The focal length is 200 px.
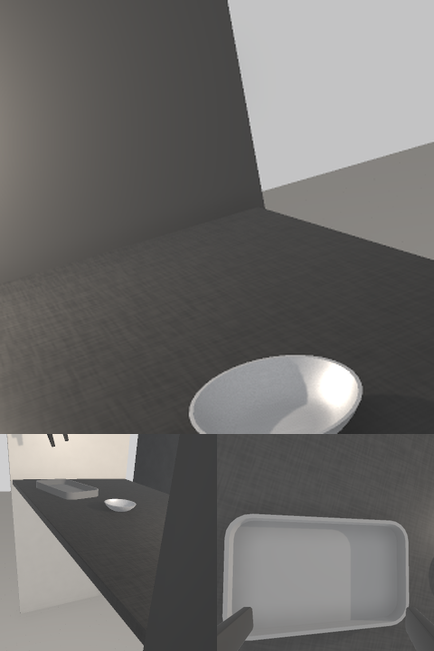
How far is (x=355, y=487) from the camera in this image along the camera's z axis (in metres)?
0.383

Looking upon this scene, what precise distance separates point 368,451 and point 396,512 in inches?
5.17

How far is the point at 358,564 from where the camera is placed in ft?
1.231

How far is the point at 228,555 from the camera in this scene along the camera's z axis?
30.2 centimetres

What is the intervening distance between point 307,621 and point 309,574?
81 mm

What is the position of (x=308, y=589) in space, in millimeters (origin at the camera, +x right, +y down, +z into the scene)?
(-30, 81, 353)

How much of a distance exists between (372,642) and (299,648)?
0.136 meters

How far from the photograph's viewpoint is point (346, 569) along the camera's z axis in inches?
14.56

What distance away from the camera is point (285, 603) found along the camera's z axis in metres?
0.344

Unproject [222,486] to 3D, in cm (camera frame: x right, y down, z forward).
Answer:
(-16.5, -9.0, 33.3)

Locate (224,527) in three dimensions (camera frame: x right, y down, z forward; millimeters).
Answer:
(-161, -24, 332)

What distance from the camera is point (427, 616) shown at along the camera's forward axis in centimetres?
40.7

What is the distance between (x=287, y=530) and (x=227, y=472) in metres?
0.133

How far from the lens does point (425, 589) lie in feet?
1.339

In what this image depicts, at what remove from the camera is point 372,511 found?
0.389 metres

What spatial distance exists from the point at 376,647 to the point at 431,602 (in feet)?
0.483

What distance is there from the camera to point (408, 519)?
0.405m
